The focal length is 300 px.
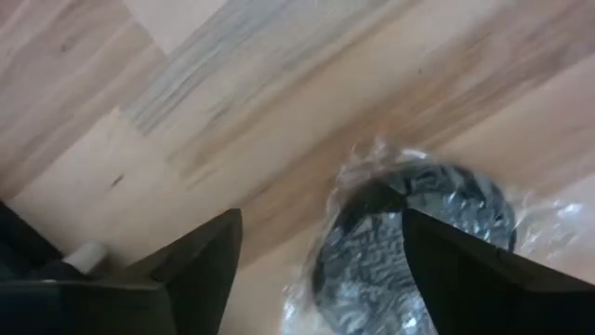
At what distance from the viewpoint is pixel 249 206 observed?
0.133 meters

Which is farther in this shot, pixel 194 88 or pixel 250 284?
pixel 250 284

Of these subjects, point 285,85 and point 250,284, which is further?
point 250,284

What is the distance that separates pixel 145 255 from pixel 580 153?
0.197 m

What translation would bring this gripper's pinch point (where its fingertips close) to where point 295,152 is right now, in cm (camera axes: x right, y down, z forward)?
(-1.2, -2.7, 1.5)

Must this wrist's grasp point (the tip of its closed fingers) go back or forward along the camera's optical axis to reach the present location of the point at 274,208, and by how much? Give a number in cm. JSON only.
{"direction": "forward", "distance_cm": 2.4}

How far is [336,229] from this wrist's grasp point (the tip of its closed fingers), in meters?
0.026

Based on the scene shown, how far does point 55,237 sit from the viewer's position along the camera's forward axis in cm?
13.9

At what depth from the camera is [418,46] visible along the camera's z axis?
11.0 cm

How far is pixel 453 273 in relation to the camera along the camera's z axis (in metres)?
0.077

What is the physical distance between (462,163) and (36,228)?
0.630 ft

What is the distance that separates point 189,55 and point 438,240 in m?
0.105

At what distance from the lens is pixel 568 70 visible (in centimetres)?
11.3

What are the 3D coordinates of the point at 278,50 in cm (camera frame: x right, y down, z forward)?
(-0.8, -4.4, 11.1)

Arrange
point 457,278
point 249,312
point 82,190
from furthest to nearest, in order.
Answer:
point 249,312
point 82,190
point 457,278

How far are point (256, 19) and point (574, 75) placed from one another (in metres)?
0.121

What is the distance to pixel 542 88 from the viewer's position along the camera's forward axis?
115 mm

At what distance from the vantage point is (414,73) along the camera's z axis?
0.113m

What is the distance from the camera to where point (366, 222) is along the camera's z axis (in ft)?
0.428

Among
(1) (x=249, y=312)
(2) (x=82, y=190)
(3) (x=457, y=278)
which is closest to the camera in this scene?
(3) (x=457, y=278)

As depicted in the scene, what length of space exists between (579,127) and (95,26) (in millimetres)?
191

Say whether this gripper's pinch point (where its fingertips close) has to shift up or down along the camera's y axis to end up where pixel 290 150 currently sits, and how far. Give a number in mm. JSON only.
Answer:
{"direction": "up", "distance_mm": 27}

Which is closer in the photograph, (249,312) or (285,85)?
(285,85)

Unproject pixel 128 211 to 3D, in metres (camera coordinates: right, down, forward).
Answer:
(-0.077, 0.018, 0.134)

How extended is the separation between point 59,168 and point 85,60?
0.049 m

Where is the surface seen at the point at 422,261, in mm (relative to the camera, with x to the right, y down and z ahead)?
(37, 27, 91)

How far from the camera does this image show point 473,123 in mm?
120
